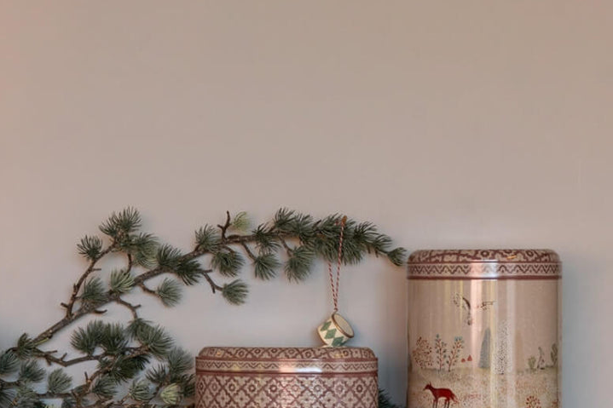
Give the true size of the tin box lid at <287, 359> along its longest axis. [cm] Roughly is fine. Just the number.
18
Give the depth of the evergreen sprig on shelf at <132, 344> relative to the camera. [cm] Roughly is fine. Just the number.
183
